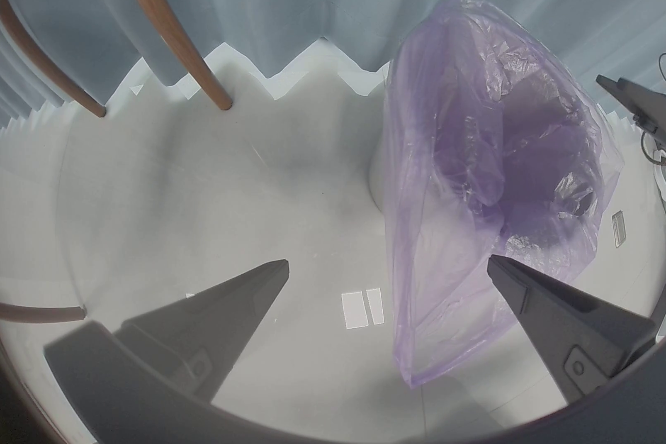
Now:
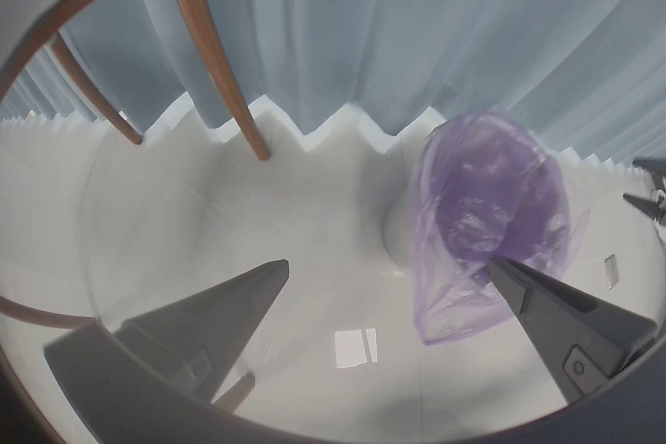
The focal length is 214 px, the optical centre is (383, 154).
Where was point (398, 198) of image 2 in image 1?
[383, 143]
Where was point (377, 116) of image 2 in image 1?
[352, 50]
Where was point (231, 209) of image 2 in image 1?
[196, 172]
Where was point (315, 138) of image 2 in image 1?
[284, 83]
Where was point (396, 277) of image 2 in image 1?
[386, 234]
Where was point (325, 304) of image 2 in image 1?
[305, 270]
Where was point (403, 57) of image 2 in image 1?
out of view
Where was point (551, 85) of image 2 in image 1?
[554, 13]
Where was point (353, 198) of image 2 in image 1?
[330, 146]
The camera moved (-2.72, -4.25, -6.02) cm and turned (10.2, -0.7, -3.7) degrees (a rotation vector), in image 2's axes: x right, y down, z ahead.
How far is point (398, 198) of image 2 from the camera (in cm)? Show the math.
In image 1: (383, 143)
Lens distortion: small
Without the rotation = (383, 143) rotated by (-10.2, 0.7, 3.7) degrees = (385, 181)
Parallax in y = 181 − 198 = -17 px
Pixels from centre = 181 − 154 = 27 px
Depth = (focal length × move down − pixels from centre × move ahead) ÷ parallax = (214 × (-4.25) − 27 × (-6.02)) ÷ (-17) = (-909.5 − (-162.54)) ÷ (-17) = -746.96 ÷ (-17) = 43.9 cm
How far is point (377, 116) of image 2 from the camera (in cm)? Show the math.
In image 1: (352, 50)
Lens distortion: too large to triangulate
Depth by eye ≈ 44.2 cm
